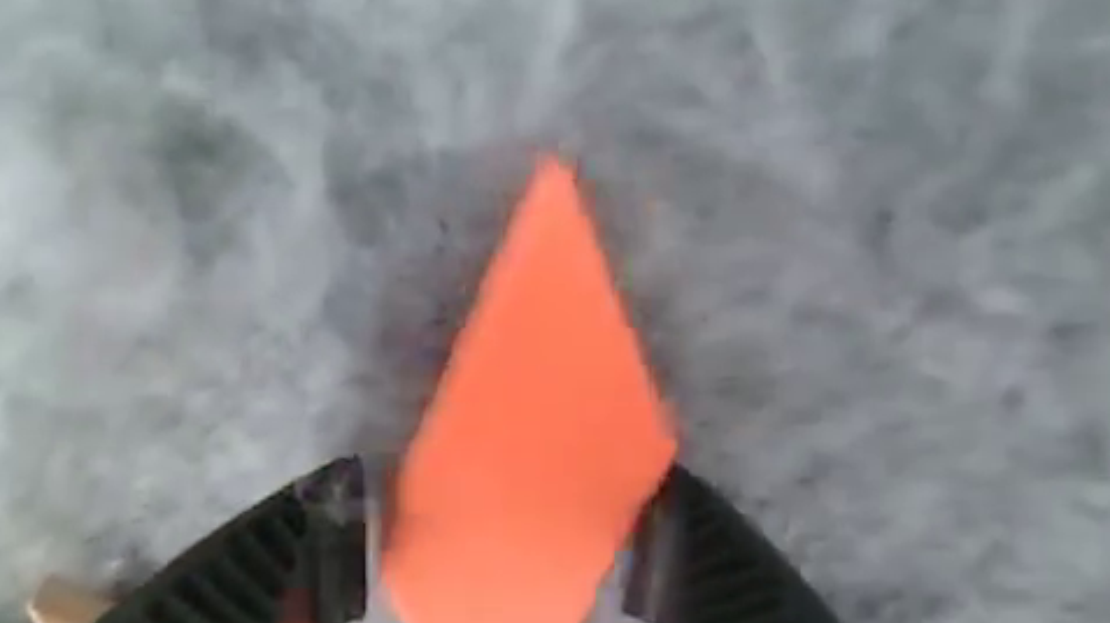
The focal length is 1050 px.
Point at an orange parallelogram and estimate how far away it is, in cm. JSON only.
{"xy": [529, 447], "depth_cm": 10.6}
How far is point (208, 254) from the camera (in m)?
0.111
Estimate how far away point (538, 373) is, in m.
0.102
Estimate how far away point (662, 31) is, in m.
0.100
